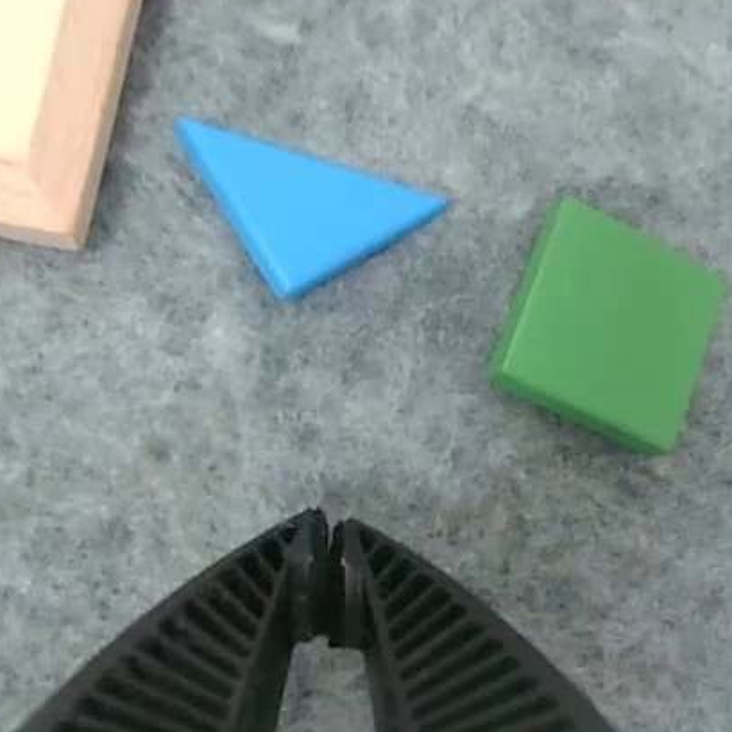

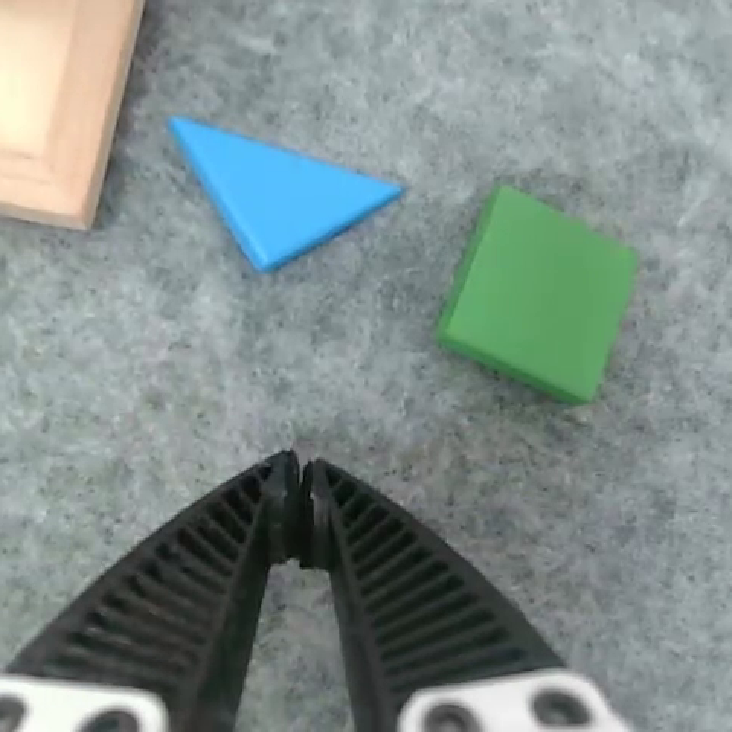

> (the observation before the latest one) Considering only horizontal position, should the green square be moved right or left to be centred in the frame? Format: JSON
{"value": "left"}
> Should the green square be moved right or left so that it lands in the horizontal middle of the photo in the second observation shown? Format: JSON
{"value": "left"}
